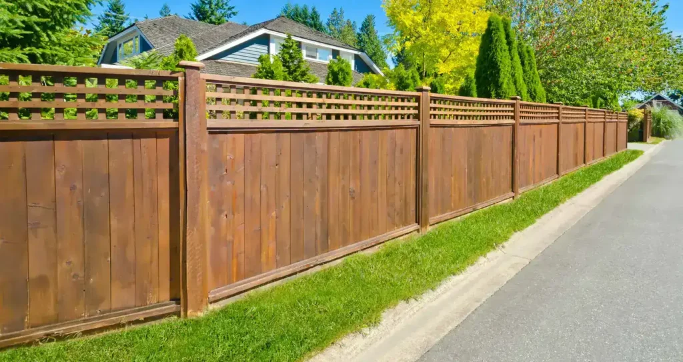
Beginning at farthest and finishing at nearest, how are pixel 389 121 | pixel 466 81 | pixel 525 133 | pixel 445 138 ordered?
pixel 466 81, pixel 525 133, pixel 445 138, pixel 389 121

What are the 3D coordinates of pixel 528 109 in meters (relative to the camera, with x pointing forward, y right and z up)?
(9.31, 3.68, 1.42)

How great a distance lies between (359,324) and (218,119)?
1.92 meters

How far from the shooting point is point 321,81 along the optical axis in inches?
865

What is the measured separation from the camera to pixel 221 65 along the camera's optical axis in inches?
752

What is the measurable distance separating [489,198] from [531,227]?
116 cm

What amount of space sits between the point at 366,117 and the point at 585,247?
10.5 ft

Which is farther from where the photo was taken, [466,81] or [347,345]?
[466,81]

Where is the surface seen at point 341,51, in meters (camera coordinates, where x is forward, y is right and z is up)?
(25.47, 0.02, 6.97)

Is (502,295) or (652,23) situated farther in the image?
(652,23)

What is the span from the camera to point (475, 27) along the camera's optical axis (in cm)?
1631

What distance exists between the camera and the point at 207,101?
386 centimetres

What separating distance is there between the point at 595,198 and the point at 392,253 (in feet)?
19.5

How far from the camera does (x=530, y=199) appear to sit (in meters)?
8.57

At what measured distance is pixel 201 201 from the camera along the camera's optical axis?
357cm

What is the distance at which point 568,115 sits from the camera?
12.0 m

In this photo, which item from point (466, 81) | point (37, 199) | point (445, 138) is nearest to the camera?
point (37, 199)

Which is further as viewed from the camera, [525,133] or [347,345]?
[525,133]

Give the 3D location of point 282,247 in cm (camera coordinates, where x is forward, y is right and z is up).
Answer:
(430, -54, -61)

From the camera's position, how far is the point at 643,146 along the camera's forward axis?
24.8 meters

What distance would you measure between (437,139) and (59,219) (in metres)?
4.68

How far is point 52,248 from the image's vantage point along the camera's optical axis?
9.97ft

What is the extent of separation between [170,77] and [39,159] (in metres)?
1.02
